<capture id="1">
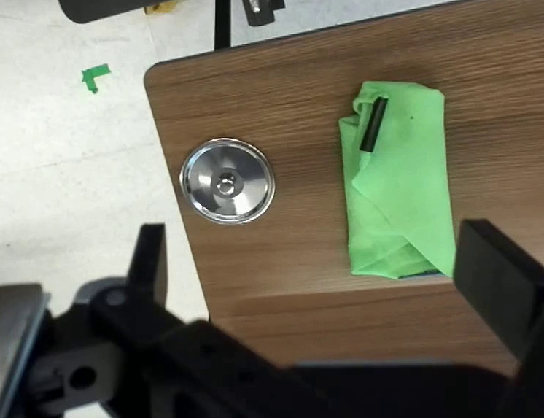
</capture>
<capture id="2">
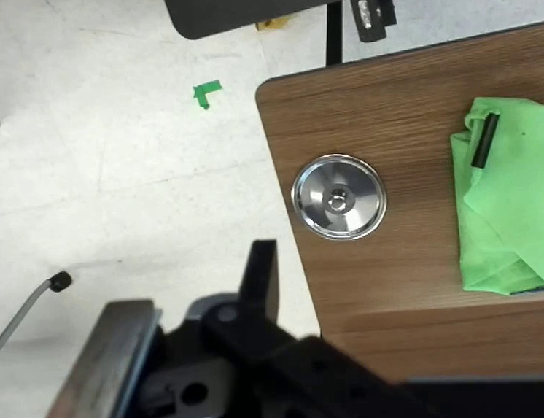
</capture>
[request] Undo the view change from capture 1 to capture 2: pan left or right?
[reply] right
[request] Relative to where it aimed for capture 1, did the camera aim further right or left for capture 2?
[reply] left
